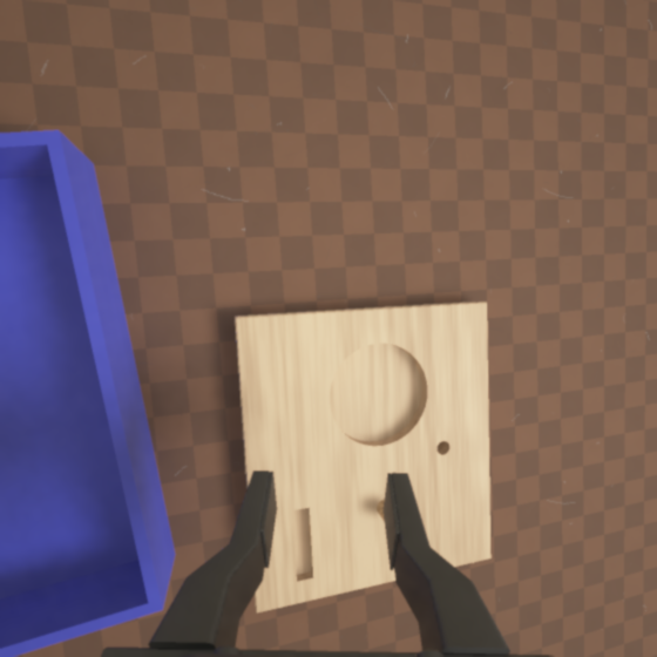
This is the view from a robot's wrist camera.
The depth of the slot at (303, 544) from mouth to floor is 4 millimeters.
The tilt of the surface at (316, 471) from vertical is 90 degrees.
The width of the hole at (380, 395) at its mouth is 47 millimeters.
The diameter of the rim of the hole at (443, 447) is 7 millimeters.
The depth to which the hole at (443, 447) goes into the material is 8 millimeters.
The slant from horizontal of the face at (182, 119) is 0 degrees.
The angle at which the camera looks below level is 76 degrees.
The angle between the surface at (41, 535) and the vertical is 90 degrees.
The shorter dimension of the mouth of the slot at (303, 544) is 8 millimeters.
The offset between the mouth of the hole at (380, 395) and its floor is 6 millimeters.
